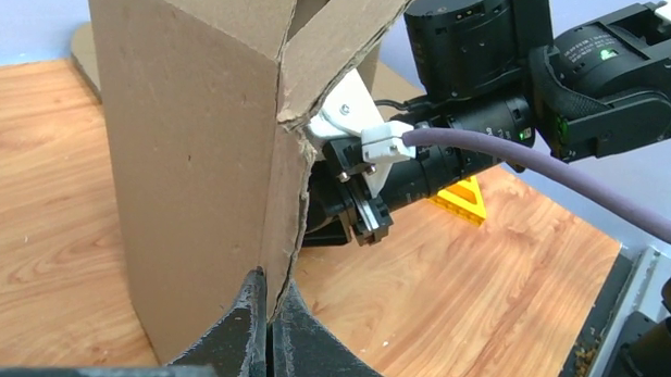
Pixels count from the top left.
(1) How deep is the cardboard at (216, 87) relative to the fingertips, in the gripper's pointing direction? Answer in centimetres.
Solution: 3.8 cm
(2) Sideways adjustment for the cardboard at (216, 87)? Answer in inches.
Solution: Left by 0.6 in
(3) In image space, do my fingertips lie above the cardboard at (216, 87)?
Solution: No
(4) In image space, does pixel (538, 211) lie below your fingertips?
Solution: No
